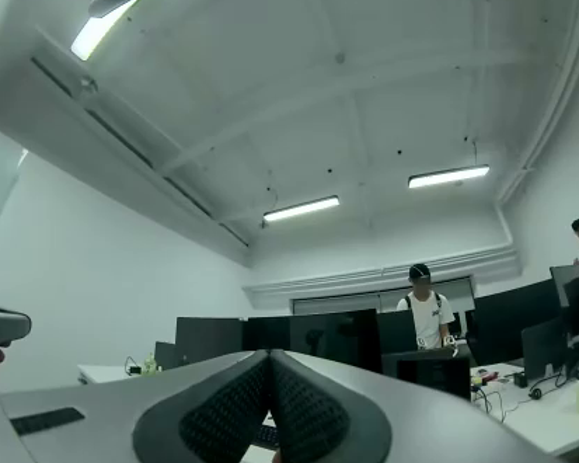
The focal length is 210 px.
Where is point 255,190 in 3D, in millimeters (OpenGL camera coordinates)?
(-594, 746, -3721)

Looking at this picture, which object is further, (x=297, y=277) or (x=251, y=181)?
(x=297, y=277)

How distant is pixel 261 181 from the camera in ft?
11.637

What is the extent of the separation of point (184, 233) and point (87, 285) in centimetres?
177.1

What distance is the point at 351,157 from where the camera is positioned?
3.151m

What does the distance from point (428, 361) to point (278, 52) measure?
8.929 feet

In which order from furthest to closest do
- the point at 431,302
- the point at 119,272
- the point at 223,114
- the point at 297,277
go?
the point at 297,277
the point at 223,114
the point at 119,272
the point at 431,302

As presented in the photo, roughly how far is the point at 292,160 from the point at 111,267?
2.855 m

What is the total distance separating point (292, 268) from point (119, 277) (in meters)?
3.253

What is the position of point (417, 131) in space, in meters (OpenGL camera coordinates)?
(1.813, 1.424, -2.661)

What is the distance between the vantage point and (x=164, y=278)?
2613 millimetres

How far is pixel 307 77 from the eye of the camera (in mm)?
2092

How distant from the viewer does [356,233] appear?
419.3cm

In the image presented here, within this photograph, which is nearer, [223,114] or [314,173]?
[223,114]

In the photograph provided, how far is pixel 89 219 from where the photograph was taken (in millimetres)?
1786

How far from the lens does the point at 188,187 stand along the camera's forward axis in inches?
140.05

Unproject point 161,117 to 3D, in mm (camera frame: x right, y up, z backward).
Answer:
(-1643, 1542, -2332)

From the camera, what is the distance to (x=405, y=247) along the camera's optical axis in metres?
3.713

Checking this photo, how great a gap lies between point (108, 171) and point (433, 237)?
5.273 meters

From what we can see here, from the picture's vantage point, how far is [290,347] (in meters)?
0.887

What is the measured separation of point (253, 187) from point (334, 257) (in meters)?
2.096

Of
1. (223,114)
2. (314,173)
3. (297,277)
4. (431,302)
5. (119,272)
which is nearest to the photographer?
(431,302)

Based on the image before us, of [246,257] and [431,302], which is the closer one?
[431,302]
